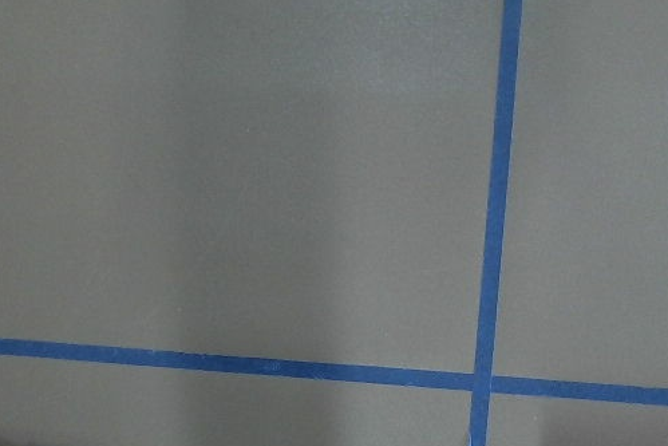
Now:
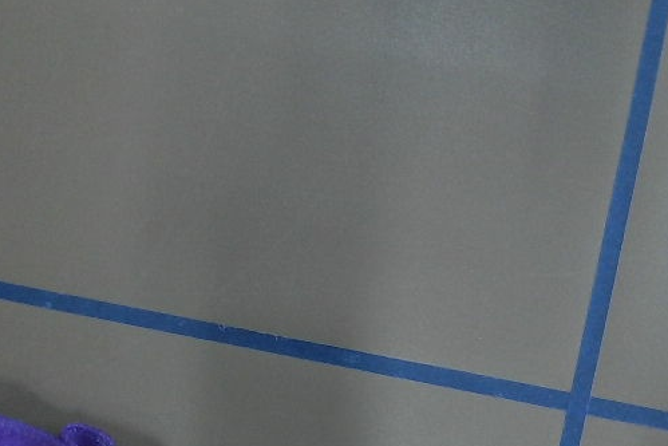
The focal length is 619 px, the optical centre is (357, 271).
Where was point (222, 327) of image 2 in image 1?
[153, 352]
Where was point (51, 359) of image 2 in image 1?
[1, 399]
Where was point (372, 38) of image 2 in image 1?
[257, 73]
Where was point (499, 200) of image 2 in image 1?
[389, 207]
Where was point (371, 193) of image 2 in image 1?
[273, 214]
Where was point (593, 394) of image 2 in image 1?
[494, 373]
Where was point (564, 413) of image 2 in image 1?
[470, 393]
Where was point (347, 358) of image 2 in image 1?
[269, 367]
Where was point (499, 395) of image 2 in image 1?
[411, 384]
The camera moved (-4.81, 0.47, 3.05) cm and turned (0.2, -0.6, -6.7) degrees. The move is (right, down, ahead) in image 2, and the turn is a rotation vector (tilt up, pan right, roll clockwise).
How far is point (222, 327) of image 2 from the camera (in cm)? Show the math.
Same point in image 1: (153, 352)
Lens distortion: small
Corrected for the turn = (153, 352) rotated by (-0.2, 0.6, 6.7) degrees = (152, 330)
Disparity in x = 152 - 222 = -70 px
Pixels from centre = 152 - 357 = -205 px
Depth = (focal length · move right - pixels from centre · move ahead) / disparity = (619 · (-4.81) - (-205) · 3.05) / (-70) = (-2977.39 - (-625.25)) / (-70) = -2352.14 / (-70) = 33.6 cm
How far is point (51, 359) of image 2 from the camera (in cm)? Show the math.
Same point in image 1: (1, 399)
Lens distortion: small
Corrected for the turn = (1, 399) rotated by (-0.2, 0.6, 6.7) degrees = (-3, 359)
Disparity in x = -3 - 51 = -54 px
Pixels from centre = -3 - 357 = -360 px
Depth = (focal length · move right - pixels from centre · move ahead) / disparity = (619 · (-4.81) - (-360) · 3.05) / (-54) = (-2977.39 - (-1098)) / (-54) = -1879.39 / (-54) = 34.8 cm
